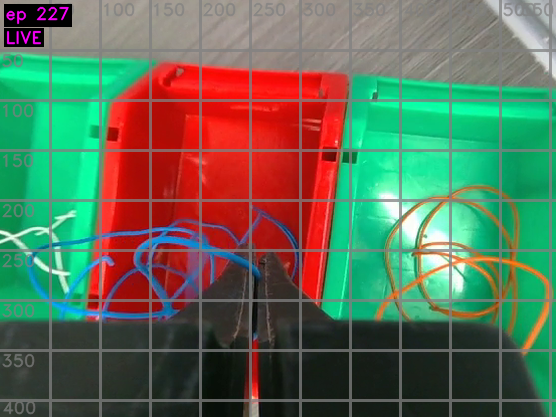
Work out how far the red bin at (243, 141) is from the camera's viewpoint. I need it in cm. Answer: Approx. 27.0 centimeters.
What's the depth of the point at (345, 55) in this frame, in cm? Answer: Approx. 26.5 centimeters.
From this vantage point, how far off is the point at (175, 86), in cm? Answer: Approx. 23.4 centimeters.
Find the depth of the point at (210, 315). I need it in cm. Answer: Approx. 8.4 centimeters.
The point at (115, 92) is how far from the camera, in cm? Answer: Approx. 21.0 centimeters.
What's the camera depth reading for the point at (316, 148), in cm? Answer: Approx. 26.2 centimeters.
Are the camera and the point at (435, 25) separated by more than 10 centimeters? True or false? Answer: True.
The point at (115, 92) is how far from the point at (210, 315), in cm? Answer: Approx. 16.9 centimeters.
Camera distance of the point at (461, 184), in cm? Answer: Approx. 25.0 centimeters.
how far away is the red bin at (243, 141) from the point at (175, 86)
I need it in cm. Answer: Approx. 5.9 centimeters.
